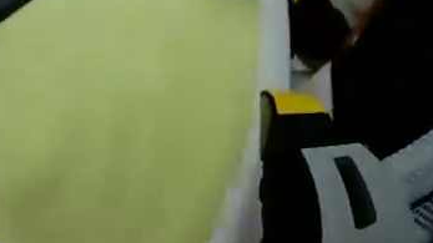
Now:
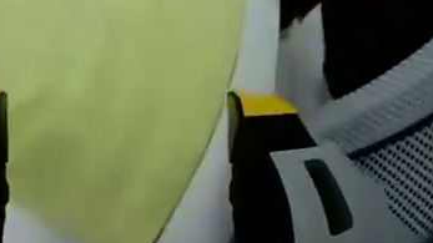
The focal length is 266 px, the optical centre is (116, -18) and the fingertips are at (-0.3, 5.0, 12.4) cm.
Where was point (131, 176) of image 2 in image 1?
out of view
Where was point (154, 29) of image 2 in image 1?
[165, 105]
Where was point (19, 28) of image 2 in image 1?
[26, 102]
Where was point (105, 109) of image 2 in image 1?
[116, 185]
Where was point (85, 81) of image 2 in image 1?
[95, 157]
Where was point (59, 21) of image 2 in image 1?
[67, 96]
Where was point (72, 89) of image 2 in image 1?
[82, 164]
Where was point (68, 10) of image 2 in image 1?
[76, 84]
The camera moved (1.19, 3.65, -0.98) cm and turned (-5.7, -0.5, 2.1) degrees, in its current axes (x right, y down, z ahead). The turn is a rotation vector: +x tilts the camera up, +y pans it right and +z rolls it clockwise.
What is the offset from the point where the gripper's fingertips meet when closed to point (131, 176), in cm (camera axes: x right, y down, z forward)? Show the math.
In image 1: out of view, so can't triangulate
Depth by eye: about 11.5 cm
Right of the camera: about 0.8 cm
Down from the camera: about 10.5 cm
From the fingertips = (right, down, depth) - fingertips = (0.8, 10.5, 11.5) - (-0.3, 5.0, 12.4) = (1.1, 5.5, -0.9) cm
Is that point where the fingertips would close? no
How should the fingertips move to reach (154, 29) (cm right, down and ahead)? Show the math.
In image 1: (165, 105)
Lens distortion: too large to triangulate
Depth by eye: about 20.2 cm
Right of the camera = (x - centre x) * depth / focal length = (154 - 116) * 20.2 / 266 = 2.9 cm
Down from the camera = (y - centre y) * depth / focal length = (29 - (-18)) * 20.2 / 266 = 3.6 cm
From the fingertips = (right, down, depth) - fingertips = (2.9, 3.6, 20.2) - (-0.3, 5.0, 12.4) = (3.2, -1.4, 7.8) cm
Is that point where the fingertips would close? no
